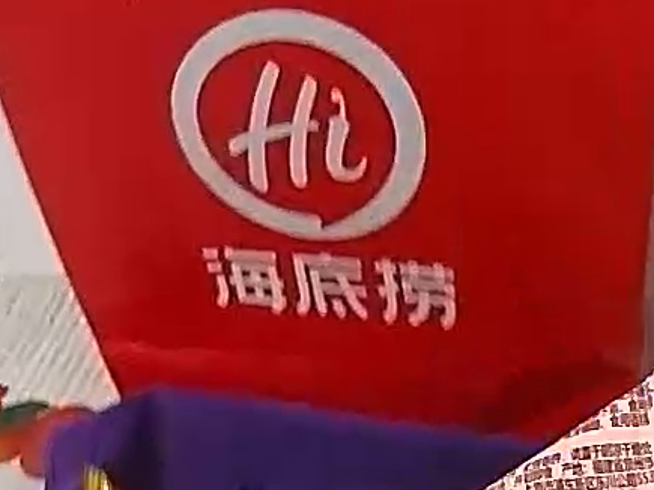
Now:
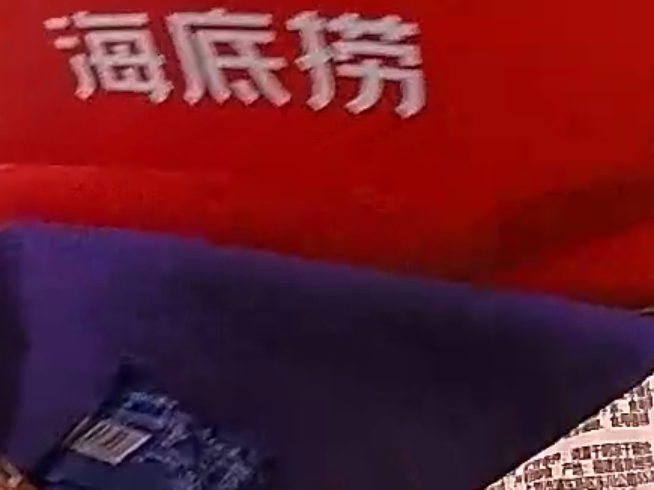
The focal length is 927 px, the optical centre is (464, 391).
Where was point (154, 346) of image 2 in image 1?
[266, 474]
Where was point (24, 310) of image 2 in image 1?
[162, 447]
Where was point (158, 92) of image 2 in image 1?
[277, 304]
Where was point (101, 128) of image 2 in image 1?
[231, 325]
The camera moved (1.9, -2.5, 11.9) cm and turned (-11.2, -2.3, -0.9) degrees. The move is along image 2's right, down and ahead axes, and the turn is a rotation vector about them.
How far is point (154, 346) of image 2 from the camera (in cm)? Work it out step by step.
Same point in image 1: (266, 474)
Lens distortion: too large to triangulate
Depth by eye ~ 23.6 cm
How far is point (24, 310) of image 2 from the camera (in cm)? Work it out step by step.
Same point in image 1: (162, 447)
Lens distortion: too large to triangulate
Depth by eye ~ 24.3 cm
